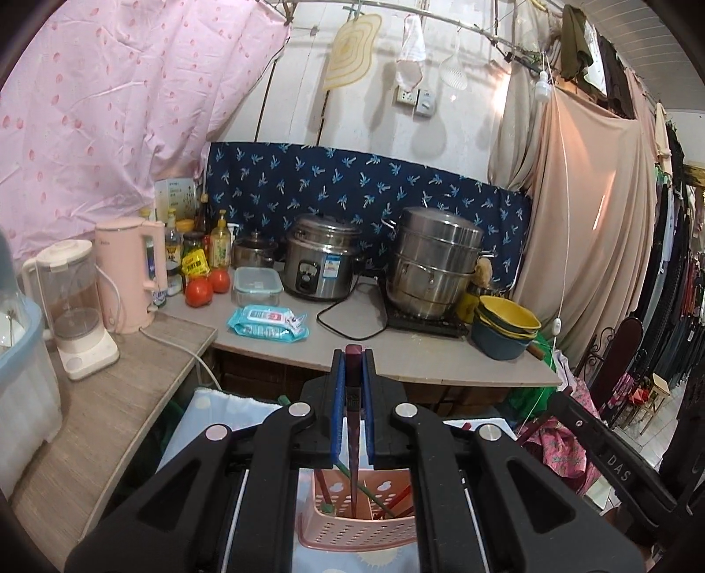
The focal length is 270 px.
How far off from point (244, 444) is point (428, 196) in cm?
110.0

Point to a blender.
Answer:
(73, 309)

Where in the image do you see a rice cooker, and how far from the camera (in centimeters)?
(322, 262), 82.7 centimeters

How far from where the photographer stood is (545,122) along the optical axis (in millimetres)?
819

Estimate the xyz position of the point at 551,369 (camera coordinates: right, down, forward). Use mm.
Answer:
(772, 323, 812)

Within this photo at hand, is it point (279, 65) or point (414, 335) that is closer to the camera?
point (414, 335)

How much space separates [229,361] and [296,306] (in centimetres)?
27.1

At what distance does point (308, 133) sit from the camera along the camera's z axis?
1.034 metres

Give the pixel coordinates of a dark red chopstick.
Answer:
(353, 423)

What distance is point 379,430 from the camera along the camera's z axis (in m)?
0.073

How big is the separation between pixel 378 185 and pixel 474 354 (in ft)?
2.346

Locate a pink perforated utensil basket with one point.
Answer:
[357,531]

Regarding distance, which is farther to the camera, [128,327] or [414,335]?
[414,335]

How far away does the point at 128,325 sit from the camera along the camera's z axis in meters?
0.447

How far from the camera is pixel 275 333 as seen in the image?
63.5 cm

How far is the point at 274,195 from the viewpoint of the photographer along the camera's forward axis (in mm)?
1041

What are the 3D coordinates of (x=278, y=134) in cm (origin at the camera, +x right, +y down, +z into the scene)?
(-33.0, -66.8, 102.8)

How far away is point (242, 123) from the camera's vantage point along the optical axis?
99.6cm

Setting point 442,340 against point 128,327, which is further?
point 442,340

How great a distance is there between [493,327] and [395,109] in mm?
970

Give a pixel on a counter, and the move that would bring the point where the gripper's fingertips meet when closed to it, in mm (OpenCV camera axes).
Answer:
[419,357], offset (179, 159, 573)

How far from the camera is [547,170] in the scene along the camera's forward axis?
85.4cm

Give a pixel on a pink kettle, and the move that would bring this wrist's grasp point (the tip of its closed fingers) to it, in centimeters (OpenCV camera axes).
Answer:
(130,273), offset (-47.1, -6.0, 30.0)
